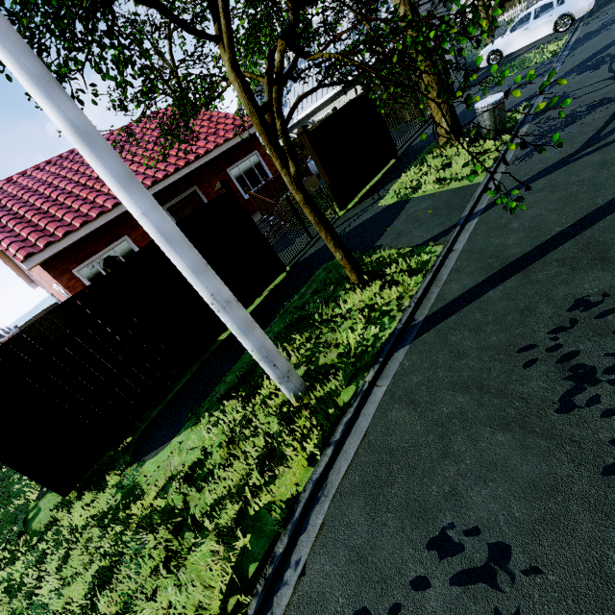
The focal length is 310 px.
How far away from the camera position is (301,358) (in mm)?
4727

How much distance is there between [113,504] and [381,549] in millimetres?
4175

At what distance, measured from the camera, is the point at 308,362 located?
15.2ft

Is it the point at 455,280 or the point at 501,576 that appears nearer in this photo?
the point at 501,576

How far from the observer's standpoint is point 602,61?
8.23 m

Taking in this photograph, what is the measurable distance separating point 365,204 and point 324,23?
5622 millimetres

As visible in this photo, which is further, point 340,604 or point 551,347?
point 551,347

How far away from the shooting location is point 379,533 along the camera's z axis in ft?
8.07

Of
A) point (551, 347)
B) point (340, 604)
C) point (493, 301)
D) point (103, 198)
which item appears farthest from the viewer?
point (103, 198)

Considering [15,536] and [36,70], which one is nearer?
[36,70]

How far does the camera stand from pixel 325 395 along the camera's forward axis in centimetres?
376

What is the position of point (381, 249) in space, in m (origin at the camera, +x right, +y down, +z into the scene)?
(1.48, -1.16, 6.12)

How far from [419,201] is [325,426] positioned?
231 inches

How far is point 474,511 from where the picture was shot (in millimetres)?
2244

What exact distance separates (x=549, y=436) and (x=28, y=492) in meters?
8.06

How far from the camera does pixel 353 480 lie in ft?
9.61

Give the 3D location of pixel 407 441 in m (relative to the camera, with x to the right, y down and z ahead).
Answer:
(0.96, 1.28, 2.93)

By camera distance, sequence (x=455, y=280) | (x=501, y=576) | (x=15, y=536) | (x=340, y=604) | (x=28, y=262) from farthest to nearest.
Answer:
(x=28, y=262) > (x=15, y=536) > (x=455, y=280) > (x=340, y=604) > (x=501, y=576)

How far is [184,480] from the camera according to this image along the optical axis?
4.00 m

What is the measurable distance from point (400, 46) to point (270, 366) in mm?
3231

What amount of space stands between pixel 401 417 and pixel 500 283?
7.11ft

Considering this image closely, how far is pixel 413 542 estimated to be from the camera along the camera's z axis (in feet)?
7.52

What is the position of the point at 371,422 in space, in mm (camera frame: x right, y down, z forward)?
(693, 1246, 3336)
